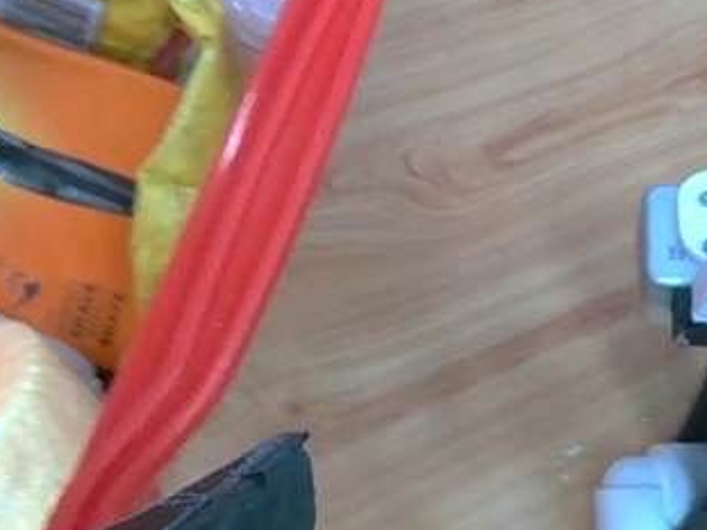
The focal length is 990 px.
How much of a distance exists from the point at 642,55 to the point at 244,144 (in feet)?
1.181

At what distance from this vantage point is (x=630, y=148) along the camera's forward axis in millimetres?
499

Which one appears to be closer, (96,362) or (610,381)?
(96,362)

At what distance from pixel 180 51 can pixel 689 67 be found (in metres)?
0.289

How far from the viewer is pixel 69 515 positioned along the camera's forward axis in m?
0.187

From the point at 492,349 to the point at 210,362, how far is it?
0.894 feet

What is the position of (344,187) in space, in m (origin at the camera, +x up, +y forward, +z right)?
(0.036, 0.480, -0.002)

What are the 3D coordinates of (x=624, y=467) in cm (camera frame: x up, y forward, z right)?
(-8.8, 41.2, 11.7)

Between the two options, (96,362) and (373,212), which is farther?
(373,212)

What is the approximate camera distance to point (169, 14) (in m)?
0.349

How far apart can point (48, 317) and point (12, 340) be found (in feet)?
0.248

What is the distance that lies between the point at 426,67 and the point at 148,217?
8.60 inches

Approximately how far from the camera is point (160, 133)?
1.157 feet

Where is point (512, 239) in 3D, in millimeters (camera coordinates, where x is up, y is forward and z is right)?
(12, 476, 77)

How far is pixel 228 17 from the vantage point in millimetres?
363

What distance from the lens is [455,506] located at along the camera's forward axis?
0.427m

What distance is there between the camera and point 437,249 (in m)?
0.472

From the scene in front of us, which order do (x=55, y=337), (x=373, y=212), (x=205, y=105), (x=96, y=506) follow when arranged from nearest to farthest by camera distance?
(x=96, y=506), (x=205, y=105), (x=55, y=337), (x=373, y=212)

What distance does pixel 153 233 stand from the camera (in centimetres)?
33.1

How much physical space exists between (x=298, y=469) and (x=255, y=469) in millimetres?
16

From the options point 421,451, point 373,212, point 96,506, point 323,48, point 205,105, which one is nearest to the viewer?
point 96,506

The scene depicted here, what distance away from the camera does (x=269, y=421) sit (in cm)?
43.7

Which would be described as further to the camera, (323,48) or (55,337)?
(55,337)
